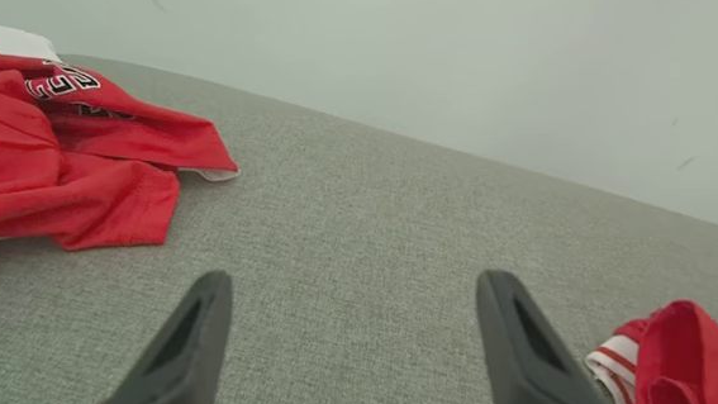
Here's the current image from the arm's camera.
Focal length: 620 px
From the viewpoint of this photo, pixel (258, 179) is 33.5 centimetres away.
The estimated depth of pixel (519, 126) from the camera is 63.3 centimetres.
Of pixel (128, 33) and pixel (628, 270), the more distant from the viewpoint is pixel (128, 33).
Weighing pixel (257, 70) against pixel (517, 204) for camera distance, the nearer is pixel (517, 204).
